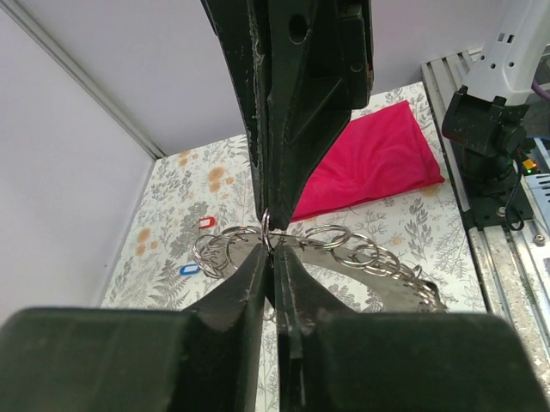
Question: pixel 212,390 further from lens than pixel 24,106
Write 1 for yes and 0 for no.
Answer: 0

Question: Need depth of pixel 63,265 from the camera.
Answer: It's 0.679 m away.

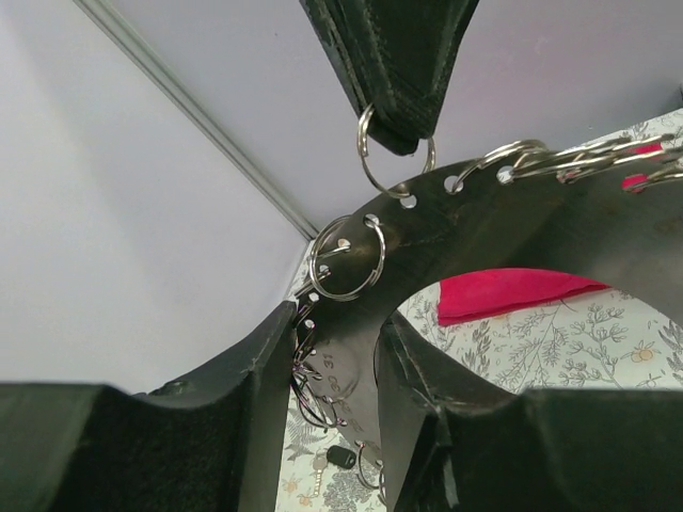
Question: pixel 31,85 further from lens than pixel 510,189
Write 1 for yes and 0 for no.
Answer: 1

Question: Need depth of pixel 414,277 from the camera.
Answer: It's 0.114 m away.

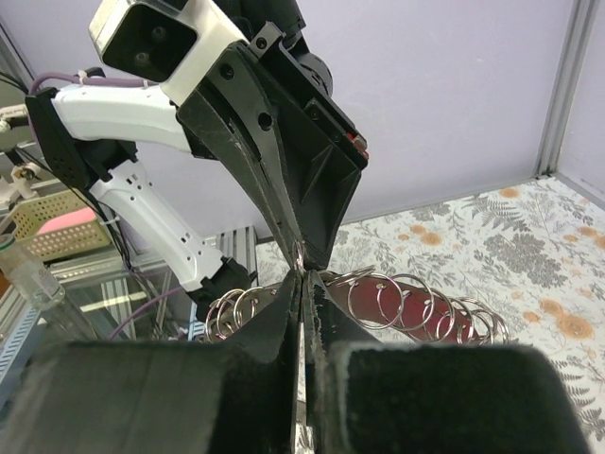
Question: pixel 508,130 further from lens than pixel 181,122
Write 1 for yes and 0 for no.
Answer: 1

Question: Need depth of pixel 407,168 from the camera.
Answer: It's 0.861 m away.

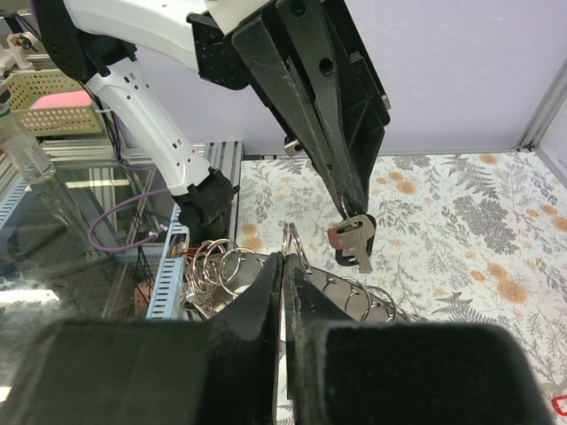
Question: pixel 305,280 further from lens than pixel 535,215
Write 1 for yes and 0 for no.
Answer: 0

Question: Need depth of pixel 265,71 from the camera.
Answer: It's 0.194 m away.

